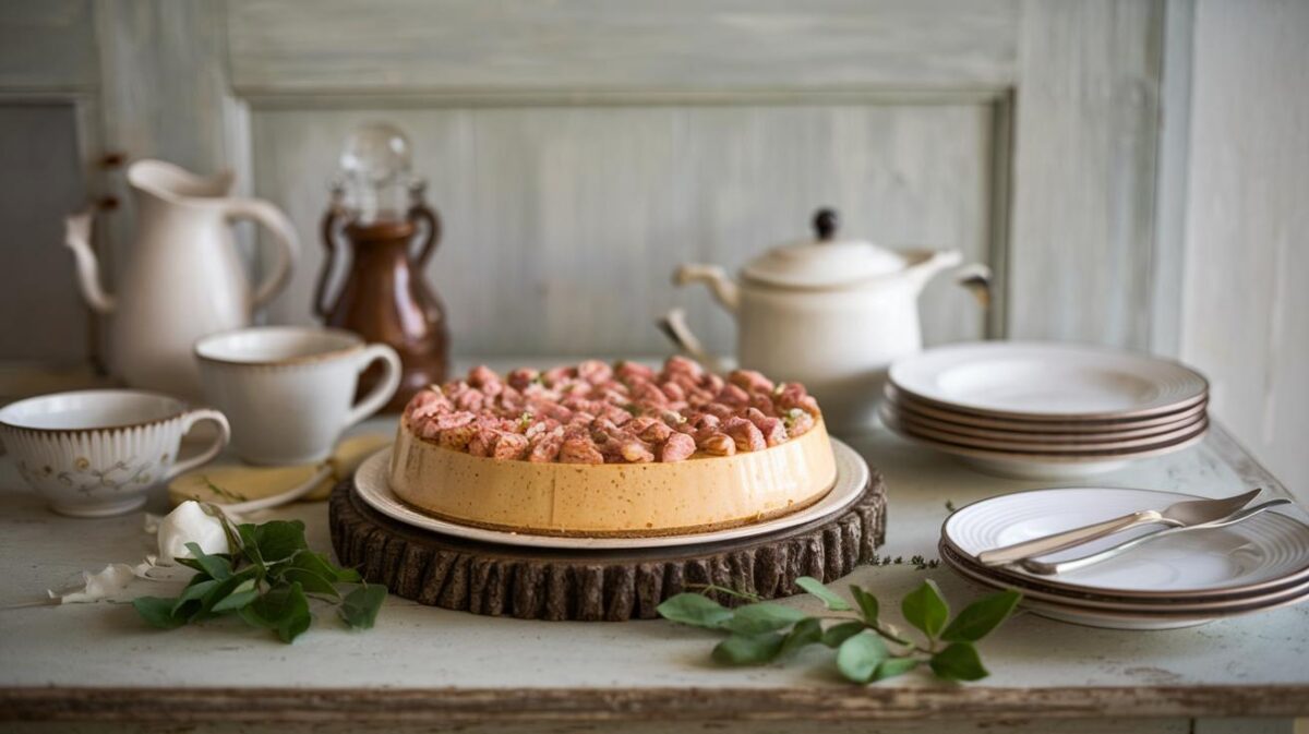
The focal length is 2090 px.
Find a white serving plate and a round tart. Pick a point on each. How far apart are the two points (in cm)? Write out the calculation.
White serving plate: pixel (413, 517), depth: about 113.5 cm
Round tart: pixel (610, 452), depth: about 112.0 cm
Gap across the image: about 11.3 cm
Depth gap = 113.5 - 112.0 = 1.5 cm
Distance = sqrt(gap across the image^2 + depth gap^2) = sqrt(11.3^2 + 1.5^2) = 11.4 cm
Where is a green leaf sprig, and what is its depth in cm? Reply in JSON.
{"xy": [849, 630], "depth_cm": 104.2}
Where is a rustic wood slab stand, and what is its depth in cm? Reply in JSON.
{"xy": [591, 569], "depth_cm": 108.5}
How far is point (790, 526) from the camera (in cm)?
112.4
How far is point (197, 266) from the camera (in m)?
1.473
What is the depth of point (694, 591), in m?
1.093
